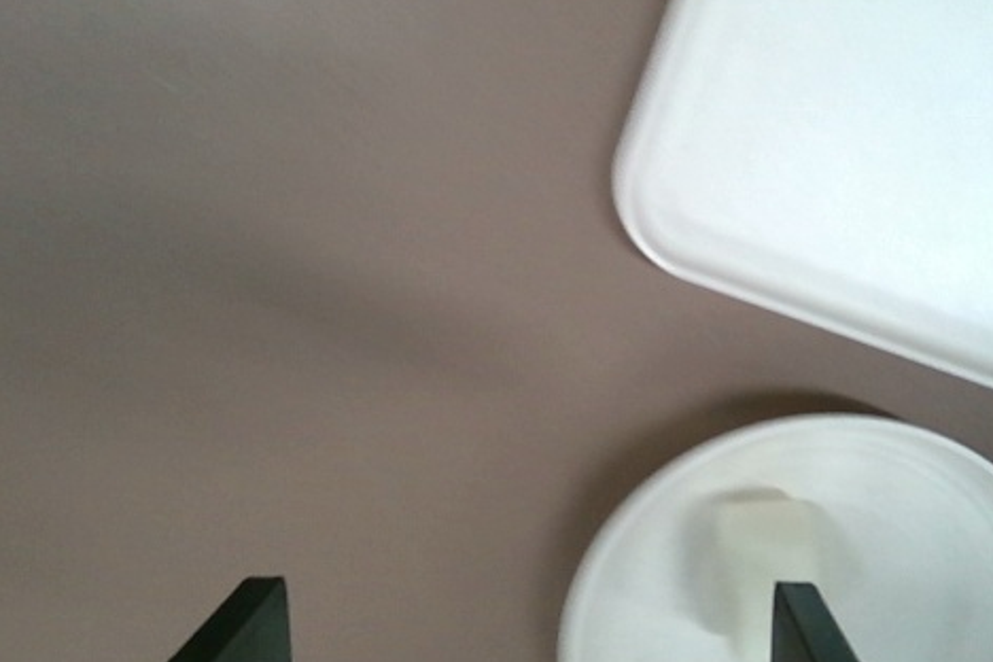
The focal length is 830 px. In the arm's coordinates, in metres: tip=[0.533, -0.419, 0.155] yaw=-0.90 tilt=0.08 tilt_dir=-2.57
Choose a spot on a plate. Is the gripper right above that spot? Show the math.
Plate: at (949, 590)
Going straight down, the gripper lands at: (558, 411)
Gap right in the picture ≈ 0.156 m
Gap up in the picture ≈ -0.078 m
Picture right, in the arm's axes = (cos(yaw), sin(yaw)) = (cos(-0.90), sin(-0.90)) = (0.622, -0.783)
Picture up, in the arm's axes = (-sin(yaw), cos(yaw)) = (0.783, 0.622)
Move = gap right * picture right + gap up * picture up = 0.156 * (0.622, -0.783) + (-0.078) * (0.783, 0.622) = (0.036, -0.171) m
New position = tip + move = (0.533, -0.419) + (0.036, -0.171) = (0.569, -0.590) m
Distance to move = sqrt(0.036^2 + (-0.171)^2) = 0.175 m
Lined up (within 0.02 m)? 0.175 >= 0.02, so no
